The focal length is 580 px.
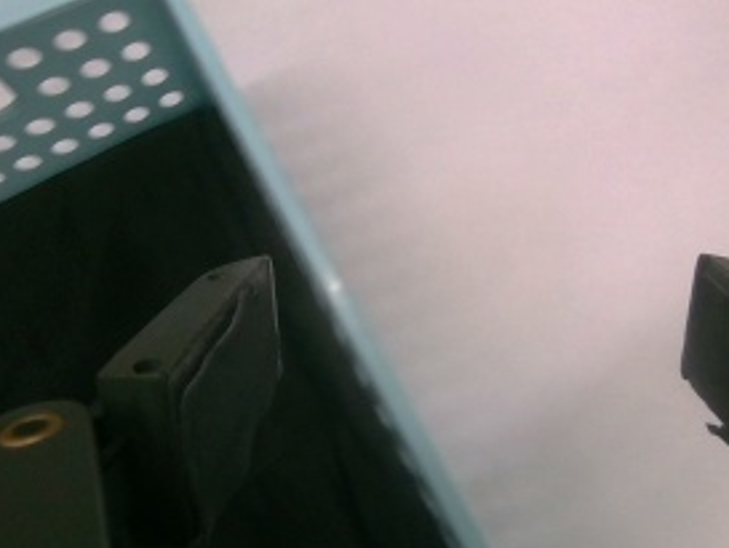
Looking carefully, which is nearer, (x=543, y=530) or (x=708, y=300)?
(x=708, y=300)

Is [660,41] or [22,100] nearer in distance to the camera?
[22,100]

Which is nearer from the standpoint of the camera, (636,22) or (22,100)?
(22,100)

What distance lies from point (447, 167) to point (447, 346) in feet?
0.261

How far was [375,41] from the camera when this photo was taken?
0.269 m

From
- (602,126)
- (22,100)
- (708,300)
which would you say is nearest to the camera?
(708,300)

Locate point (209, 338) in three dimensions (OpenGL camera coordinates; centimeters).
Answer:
(-1.9, -0.8, -7.7)

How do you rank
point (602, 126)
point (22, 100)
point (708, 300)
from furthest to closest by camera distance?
point (602, 126)
point (22, 100)
point (708, 300)

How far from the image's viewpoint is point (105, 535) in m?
0.052

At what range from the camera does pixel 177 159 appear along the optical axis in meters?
0.245

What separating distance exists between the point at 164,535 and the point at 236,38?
244 millimetres

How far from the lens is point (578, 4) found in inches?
10.71

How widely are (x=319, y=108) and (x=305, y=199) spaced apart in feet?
0.141

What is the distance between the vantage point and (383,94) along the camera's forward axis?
0.263 meters

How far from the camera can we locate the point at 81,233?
24.2cm

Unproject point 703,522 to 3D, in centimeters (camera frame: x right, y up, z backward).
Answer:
(14.0, -10.3, -22.7)

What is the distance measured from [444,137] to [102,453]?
21.8 cm

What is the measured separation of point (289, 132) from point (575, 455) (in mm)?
185

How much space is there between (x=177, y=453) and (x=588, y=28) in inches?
10.93

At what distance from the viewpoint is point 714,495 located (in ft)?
0.750

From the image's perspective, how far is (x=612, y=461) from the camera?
0.762 feet

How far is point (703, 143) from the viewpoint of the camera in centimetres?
25.8

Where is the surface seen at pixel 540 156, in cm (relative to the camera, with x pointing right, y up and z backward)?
(8.1, 5.4, -25.7)
